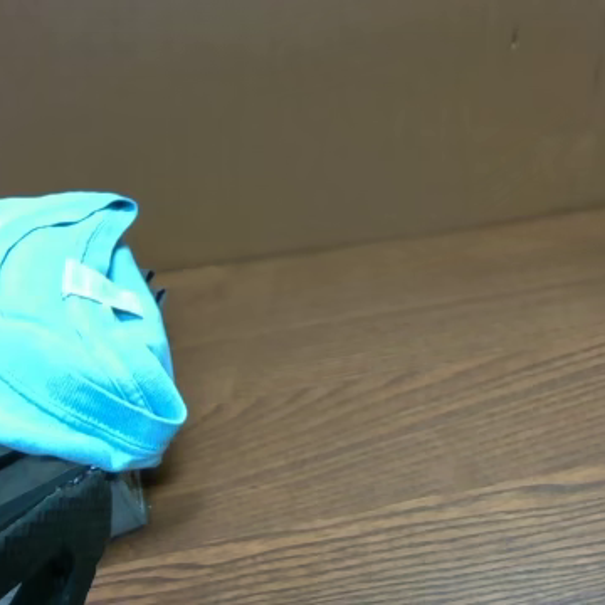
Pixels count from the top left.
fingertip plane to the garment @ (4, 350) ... 15.0cm
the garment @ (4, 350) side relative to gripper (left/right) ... Left
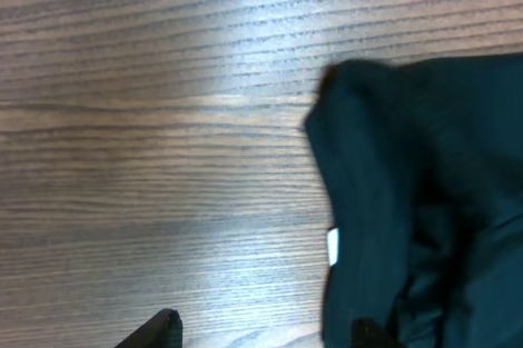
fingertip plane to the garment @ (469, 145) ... 15.7cm
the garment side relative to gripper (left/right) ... Right
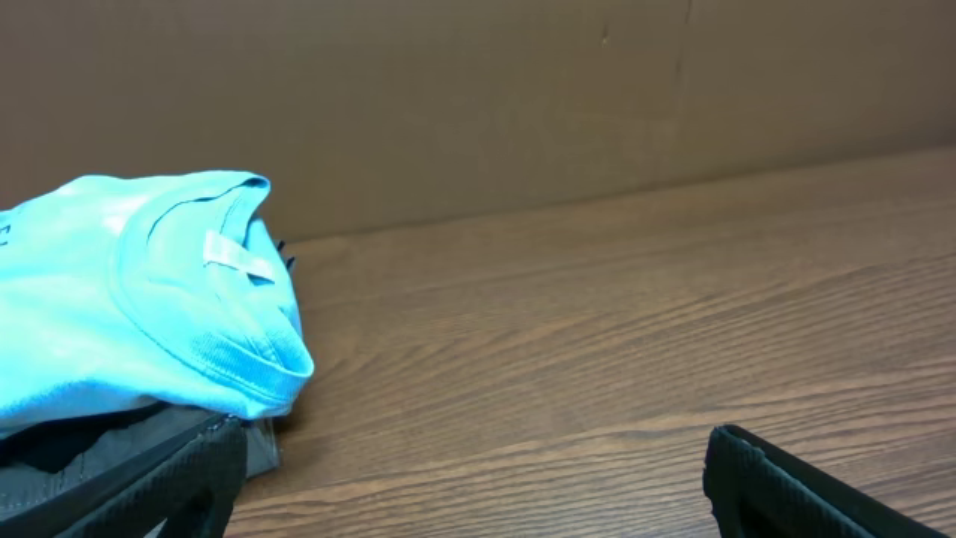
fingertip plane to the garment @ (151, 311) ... 15.0cm
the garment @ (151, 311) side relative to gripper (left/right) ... Left
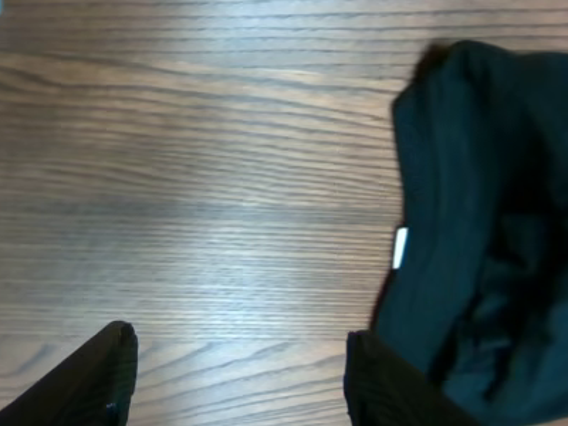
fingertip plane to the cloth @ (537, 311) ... 15.7cm
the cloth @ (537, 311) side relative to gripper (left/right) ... Right
